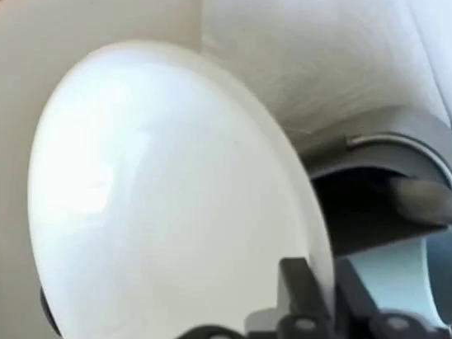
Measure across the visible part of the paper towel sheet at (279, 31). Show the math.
True span ≈ 15.2 cm
Opposite edges: (203, 40), (411, 16)
Span in the image = √((411 - 203)² + (40 - 16)²) = 209 px
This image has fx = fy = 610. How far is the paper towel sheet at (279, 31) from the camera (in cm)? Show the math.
Depth = focal length · true span / span in the image = 610 · 15.2 / 209 = 44.4 cm
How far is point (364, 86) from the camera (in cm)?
43.8
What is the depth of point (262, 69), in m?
0.45
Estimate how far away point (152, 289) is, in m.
0.26
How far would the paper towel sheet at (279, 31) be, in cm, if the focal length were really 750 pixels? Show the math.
Depth = focal length · true span / span in the image = 750 · 15.2 / 209 = 54.5 cm
